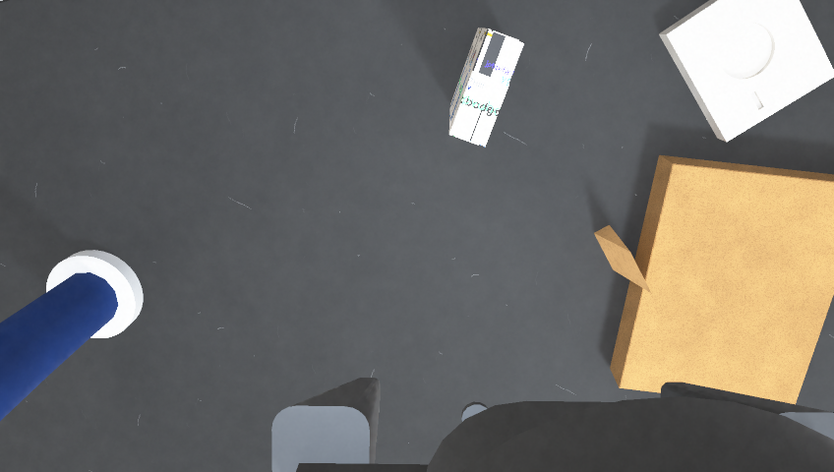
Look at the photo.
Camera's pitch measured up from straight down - 19 degrees
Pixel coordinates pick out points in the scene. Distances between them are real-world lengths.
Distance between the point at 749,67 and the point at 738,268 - 17.3 cm
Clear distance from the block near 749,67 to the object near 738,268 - 2.0 cm
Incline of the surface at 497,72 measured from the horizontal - 0 degrees
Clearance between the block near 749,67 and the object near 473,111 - 13.0 cm
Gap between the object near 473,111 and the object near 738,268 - 16.7 cm
